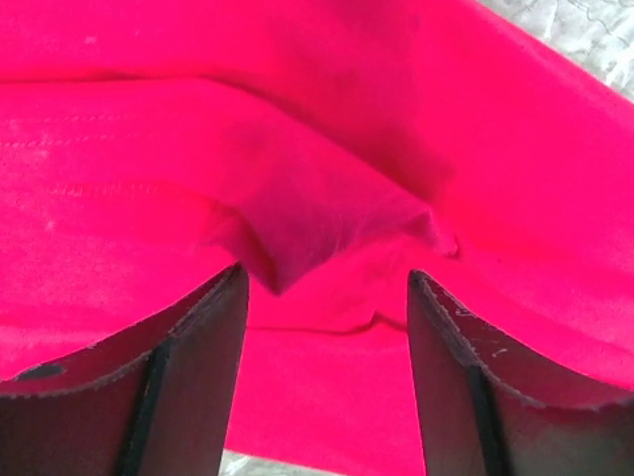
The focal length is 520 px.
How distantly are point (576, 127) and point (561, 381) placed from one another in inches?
5.82

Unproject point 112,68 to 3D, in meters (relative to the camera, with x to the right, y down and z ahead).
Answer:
(-0.066, -0.055, 0.169)

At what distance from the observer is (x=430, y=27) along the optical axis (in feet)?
0.54

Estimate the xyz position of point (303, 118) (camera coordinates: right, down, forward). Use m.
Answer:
(-0.005, -0.043, 0.185)

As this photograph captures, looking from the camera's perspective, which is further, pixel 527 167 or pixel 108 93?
pixel 527 167

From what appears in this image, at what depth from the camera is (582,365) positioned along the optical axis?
0.893ft

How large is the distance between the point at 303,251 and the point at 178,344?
0.361ft

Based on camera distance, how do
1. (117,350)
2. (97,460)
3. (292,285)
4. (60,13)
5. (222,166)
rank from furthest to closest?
(292,285) > (222,166) > (60,13) > (117,350) > (97,460)

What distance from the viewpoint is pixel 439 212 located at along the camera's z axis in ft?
0.69

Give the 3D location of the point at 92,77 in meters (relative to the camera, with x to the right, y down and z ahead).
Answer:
(-0.073, -0.052, 0.170)

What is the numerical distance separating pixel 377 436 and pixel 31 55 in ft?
0.77

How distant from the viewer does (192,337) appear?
0.331ft

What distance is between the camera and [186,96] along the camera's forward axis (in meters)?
0.17

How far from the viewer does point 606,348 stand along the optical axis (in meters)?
0.27

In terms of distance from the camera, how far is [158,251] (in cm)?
20.2

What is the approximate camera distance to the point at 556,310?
24.4 cm

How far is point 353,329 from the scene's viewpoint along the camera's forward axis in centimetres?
24.1

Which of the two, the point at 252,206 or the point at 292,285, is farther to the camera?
the point at 292,285

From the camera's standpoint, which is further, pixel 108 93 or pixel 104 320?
pixel 104 320

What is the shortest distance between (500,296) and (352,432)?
0.11 metres

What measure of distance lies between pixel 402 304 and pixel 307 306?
4.4 centimetres

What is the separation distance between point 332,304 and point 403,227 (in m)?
0.05

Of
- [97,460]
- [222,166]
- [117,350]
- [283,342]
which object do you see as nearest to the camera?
[97,460]
